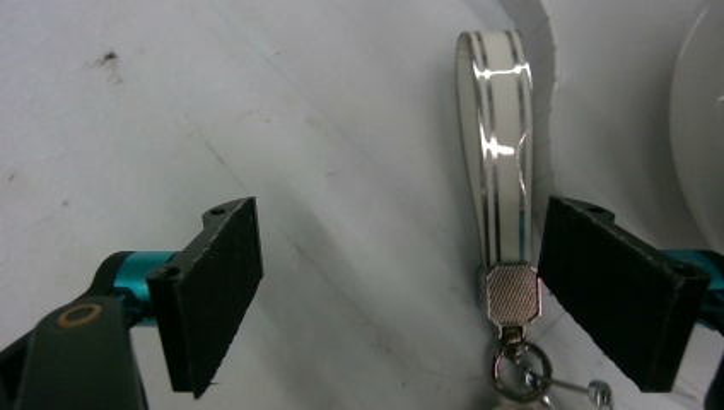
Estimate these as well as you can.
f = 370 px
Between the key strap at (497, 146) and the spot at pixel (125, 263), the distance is 9.7 cm.
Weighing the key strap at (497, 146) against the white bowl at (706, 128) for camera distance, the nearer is the white bowl.
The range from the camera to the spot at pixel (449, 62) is 12.7 cm.
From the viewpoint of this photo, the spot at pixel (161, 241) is 11.7 cm away.
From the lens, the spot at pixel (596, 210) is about 8.1 cm away.
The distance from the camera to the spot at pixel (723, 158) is 7.3 cm.
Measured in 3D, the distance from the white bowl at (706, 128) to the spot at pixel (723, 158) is 0.9 cm.
